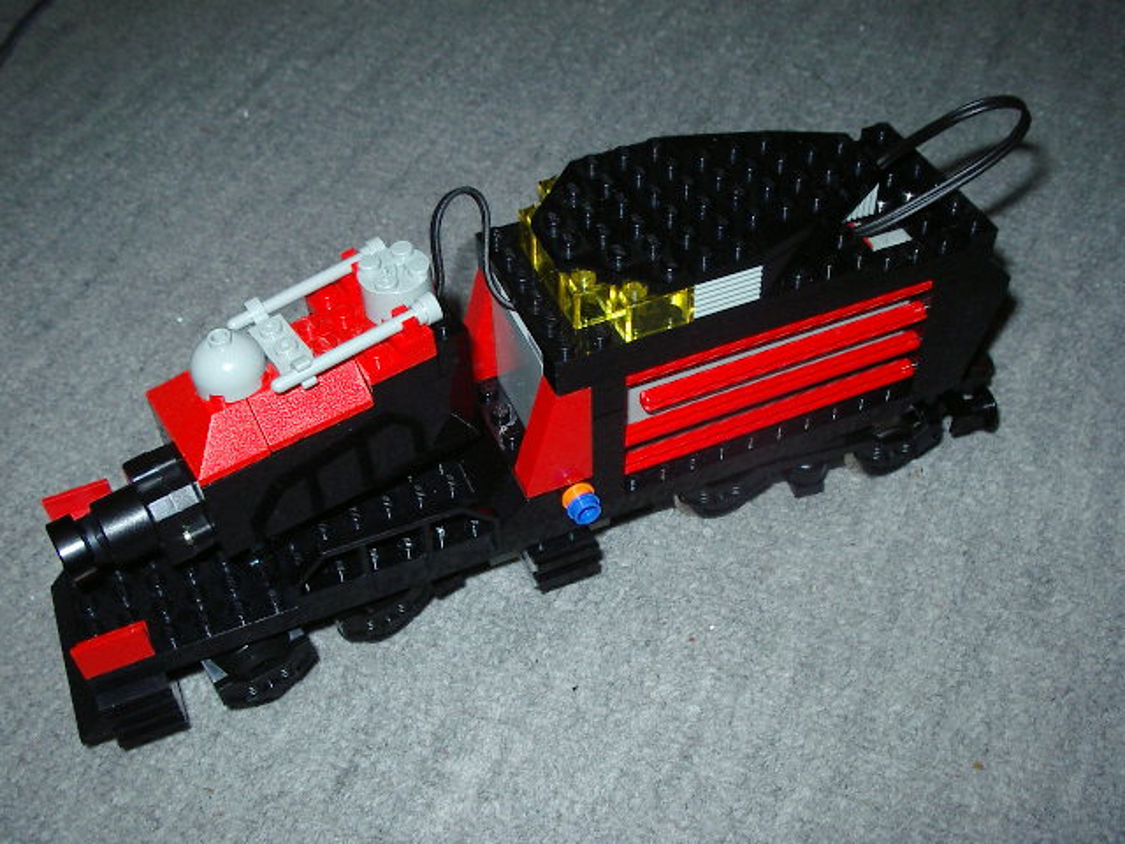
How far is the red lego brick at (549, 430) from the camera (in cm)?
27.6
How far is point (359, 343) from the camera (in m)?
0.257
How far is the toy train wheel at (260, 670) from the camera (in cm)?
28.5
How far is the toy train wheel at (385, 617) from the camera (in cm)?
29.7
